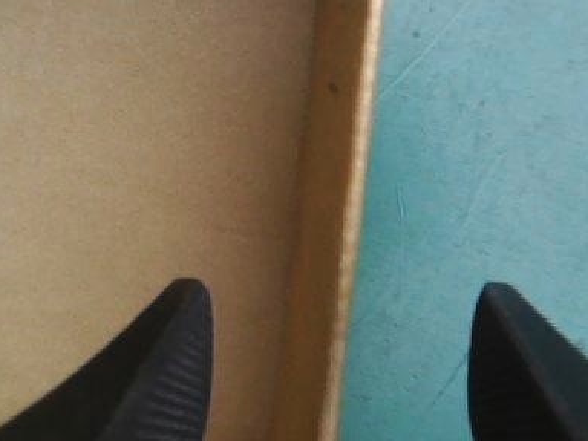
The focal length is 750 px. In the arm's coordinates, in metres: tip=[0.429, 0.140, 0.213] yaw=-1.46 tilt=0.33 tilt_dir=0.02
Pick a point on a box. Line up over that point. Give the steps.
Box: pixel (115, 6)
Spot straight below the gripper: (324, 220)
Error right in the picture ≈ -0.067 m
Error up in the picture ≈ 0.067 m
Picture right, in the arm's axes = (cos(yaw), sin(yaw)) = (cos(-1.46), sin(-1.46)) = (0.111, -0.994)
Picture up, in the arm's axes = (-sin(yaw), cos(yaw)) = (0.994, 0.111)
Move = error right × picture right + error up × picture up = -0.067 × (0.111, -0.994) + 0.067 × (0.994, 0.111) = (0.059, 0.074) m
Goal = tip + move = (0.429, 0.140) + (0.059, 0.074) = (0.488, 0.214) m
Length of the move = √(0.059² + 0.074²) = 0.095 m
Lined up before the move (within 0.02 m)? 0.095 ≥ 0.02, so no
